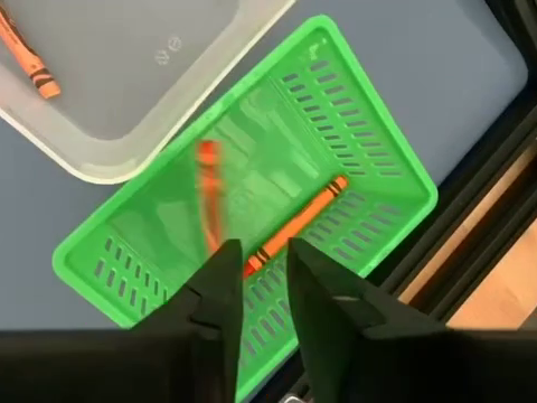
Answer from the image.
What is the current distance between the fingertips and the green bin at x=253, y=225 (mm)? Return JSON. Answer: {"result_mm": 113}
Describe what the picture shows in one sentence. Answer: Black gripper fingers reach over a green plastic basket holding two orange crayons, one of them blurred, beside a clear plastic container with another orange crayon in it, on a grayish-blue surface.
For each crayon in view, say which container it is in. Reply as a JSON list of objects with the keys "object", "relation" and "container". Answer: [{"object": "orange crayon", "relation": "in", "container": "green basket"}, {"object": "blurry orange crayon", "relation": "in", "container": "green basket"}, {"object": "orange crayon", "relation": "in", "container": "clear plastic container"}]
